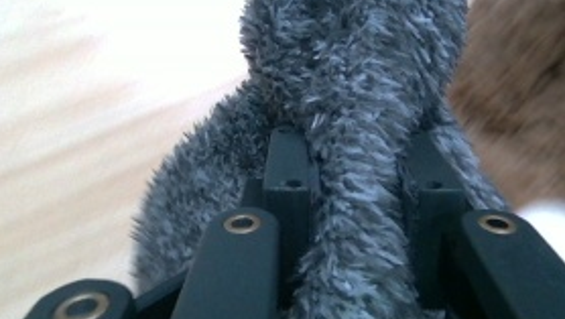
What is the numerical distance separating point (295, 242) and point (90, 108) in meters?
0.242

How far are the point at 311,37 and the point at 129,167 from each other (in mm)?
188

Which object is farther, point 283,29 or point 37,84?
point 37,84

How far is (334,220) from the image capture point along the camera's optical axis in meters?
0.083

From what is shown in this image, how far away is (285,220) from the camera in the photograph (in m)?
0.084

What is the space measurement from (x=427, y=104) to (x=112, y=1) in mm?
309

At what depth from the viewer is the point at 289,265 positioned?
8.4 centimetres

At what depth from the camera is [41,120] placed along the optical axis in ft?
0.923

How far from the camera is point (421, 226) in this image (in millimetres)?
80

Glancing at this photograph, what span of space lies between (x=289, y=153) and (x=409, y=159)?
0.025 m

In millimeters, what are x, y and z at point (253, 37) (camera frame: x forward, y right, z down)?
(117, -7, -32)

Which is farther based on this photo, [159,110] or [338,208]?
[159,110]

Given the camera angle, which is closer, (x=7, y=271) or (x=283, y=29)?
(x=283, y=29)

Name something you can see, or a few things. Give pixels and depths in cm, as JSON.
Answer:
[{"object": "fuzzy grey cloth", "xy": [344, 124], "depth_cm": 9.4}]

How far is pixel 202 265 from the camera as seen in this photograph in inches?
2.64

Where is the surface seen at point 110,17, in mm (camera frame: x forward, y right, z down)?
(332, -125, -104)

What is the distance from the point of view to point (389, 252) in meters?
0.078

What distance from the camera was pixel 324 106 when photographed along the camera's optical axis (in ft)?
0.324
